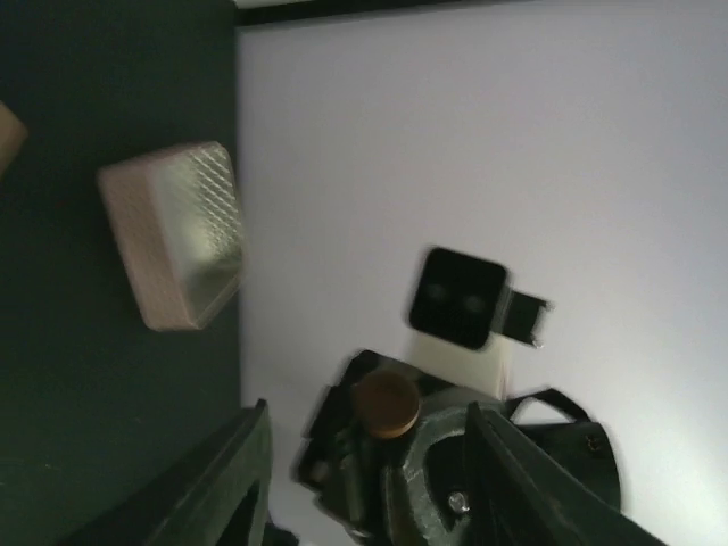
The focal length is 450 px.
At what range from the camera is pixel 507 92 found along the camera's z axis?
72.1 centimetres

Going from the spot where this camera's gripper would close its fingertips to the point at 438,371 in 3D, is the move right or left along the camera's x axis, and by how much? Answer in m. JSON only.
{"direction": "right", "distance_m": 0.032}

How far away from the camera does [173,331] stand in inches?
20.53

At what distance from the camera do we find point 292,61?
77.3cm

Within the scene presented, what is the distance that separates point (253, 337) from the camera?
75.5 cm

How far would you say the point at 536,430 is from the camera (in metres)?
0.193

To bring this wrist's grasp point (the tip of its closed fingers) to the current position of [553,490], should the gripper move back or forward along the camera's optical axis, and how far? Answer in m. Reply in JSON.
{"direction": "back", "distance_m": 0.036}

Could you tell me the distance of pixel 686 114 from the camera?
0.667m

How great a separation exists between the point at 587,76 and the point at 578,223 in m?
0.234

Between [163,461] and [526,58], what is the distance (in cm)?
77.4

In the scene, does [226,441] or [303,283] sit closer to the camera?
[226,441]

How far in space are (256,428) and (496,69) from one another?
77.6 centimetres

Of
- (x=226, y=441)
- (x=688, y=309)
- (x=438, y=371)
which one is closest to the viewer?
(x=226, y=441)

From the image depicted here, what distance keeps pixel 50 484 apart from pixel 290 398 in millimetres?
422

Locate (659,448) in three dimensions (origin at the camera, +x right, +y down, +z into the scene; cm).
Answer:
(44.3, 26.1, 66.7)

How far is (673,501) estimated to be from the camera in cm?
66.7

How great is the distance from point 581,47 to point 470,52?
0.174 metres

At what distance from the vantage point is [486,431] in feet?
0.262

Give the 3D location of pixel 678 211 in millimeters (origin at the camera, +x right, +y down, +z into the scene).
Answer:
(474, -98, 668)

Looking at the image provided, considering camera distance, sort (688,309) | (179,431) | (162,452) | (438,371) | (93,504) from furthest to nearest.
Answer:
1. (688,309)
2. (179,431)
3. (162,452)
4. (93,504)
5. (438,371)

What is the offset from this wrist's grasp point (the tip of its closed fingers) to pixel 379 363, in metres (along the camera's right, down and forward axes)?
(0.005, 0.006, 0.103)

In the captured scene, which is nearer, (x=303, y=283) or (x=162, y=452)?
(x=162, y=452)

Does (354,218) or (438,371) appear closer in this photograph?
(438,371)

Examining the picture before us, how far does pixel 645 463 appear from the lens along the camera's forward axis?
0.669 meters

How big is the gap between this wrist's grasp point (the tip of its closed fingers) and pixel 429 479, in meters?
0.076

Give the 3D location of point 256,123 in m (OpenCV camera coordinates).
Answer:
(-0.190, -0.265, 0.773)

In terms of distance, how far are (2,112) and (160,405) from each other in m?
0.322
